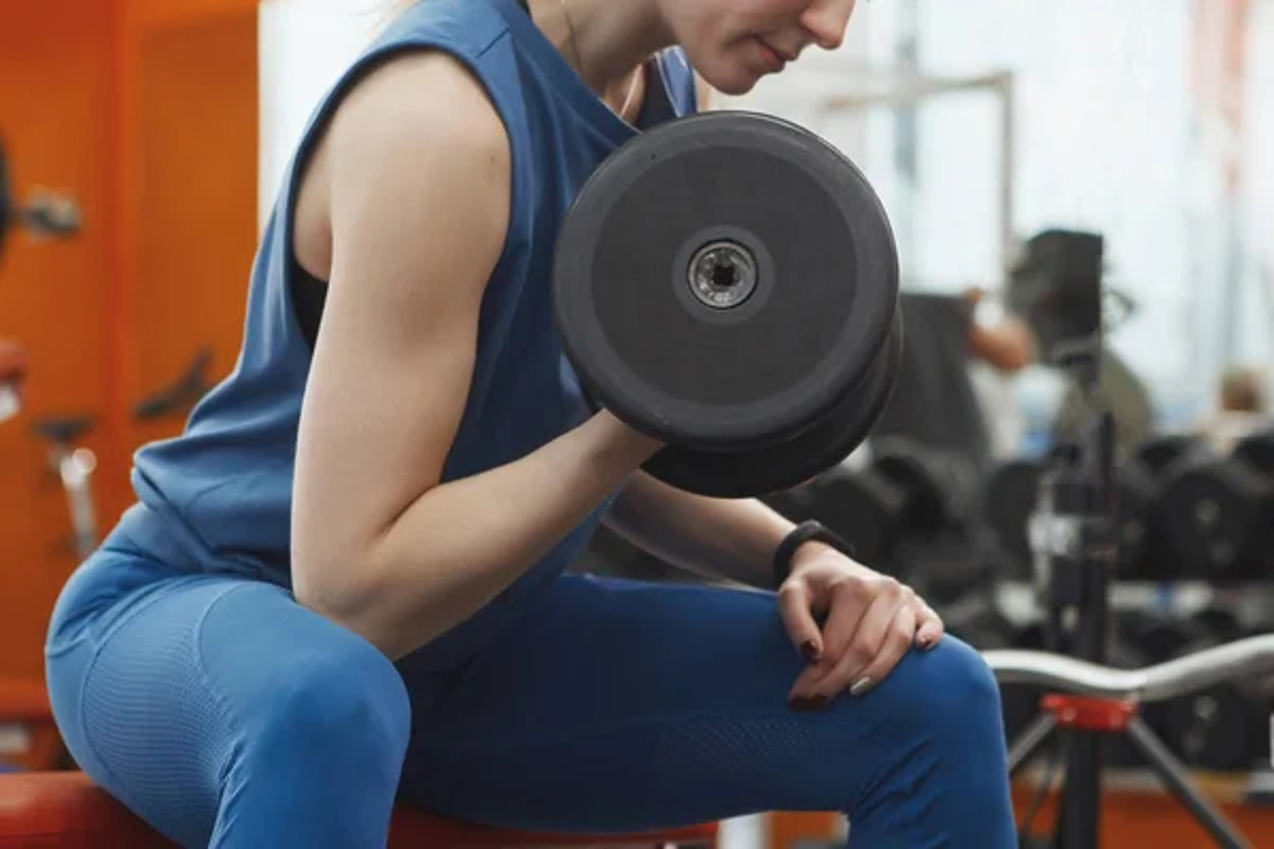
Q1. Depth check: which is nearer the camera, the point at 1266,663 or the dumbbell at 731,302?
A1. The dumbbell at 731,302

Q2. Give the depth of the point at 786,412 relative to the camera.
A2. Roughly 1.35 metres

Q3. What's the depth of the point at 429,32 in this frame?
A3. Roughly 1.40 metres

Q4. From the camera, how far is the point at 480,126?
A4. Roughly 1.38 metres

